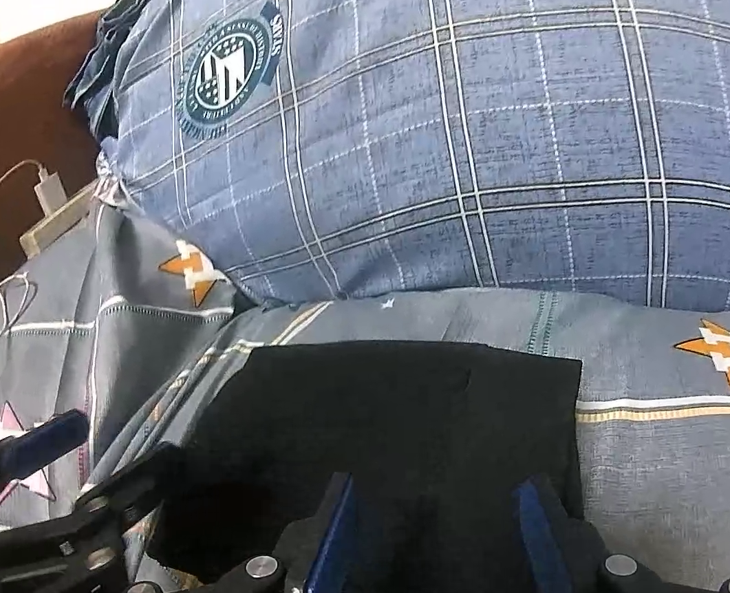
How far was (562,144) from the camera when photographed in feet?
0.99

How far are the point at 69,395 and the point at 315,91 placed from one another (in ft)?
1.16

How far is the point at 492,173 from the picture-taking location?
0.33 metres

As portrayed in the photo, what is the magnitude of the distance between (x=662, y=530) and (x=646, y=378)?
113mm

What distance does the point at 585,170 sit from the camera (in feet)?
0.99

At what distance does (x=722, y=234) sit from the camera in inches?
10.39

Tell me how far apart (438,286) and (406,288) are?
0.03 m

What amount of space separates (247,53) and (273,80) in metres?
0.06

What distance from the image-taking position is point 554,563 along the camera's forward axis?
70mm

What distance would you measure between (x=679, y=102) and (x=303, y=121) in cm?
33.2

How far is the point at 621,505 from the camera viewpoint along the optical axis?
161mm

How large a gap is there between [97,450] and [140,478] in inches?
8.77

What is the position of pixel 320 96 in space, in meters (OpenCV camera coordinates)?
(-0.047, -0.191, 0.372)

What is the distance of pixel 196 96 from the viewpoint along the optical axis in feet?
1.38

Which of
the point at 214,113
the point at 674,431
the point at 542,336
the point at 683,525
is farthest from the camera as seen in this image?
the point at 214,113

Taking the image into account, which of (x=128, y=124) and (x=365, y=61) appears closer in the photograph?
(x=365, y=61)

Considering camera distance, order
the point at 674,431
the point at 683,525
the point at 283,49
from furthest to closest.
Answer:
1. the point at 283,49
2. the point at 674,431
3. the point at 683,525

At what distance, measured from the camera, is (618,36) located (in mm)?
257

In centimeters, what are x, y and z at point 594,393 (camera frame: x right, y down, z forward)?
(14.1, 5.6, 22.9)

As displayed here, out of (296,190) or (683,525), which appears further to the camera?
(296,190)

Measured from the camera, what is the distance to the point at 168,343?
0.39 metres

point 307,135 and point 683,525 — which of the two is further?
point 307,135

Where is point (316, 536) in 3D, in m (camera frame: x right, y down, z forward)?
(-0.013, 0.053, 0.084)
